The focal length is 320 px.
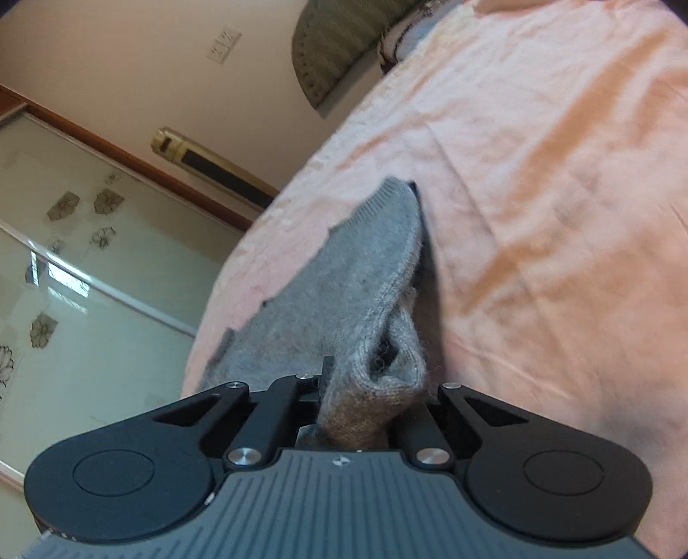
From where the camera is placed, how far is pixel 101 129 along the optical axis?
3.914 feet

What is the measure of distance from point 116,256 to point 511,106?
1.367 meters

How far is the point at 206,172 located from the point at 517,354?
4.548 ft

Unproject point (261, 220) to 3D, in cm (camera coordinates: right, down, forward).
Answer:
(-19.4, -16.7, 76.7)

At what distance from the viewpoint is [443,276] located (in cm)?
18.4

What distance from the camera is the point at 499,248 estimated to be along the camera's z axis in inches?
6.08

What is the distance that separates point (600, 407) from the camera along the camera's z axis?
8.0cm

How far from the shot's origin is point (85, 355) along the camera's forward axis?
0.776 metres

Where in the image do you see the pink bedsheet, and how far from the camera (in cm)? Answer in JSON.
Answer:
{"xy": [537, 215], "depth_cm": 13.9}

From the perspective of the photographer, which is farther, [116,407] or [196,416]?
[116,407]

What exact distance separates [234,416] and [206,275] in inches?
55.33

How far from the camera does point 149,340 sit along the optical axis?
97.8 cm

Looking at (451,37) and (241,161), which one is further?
(241,161)

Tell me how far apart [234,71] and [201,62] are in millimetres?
175

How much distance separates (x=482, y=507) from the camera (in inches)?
1.59

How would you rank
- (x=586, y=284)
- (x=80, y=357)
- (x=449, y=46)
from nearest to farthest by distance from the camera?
1. (x=586, y=284)
2. (x=449, y=46)
3. (x=80, y=357)

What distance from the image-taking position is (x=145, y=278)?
1.119 metres

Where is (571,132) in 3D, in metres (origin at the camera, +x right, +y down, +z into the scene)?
(0.132, -0.089, 0.131)
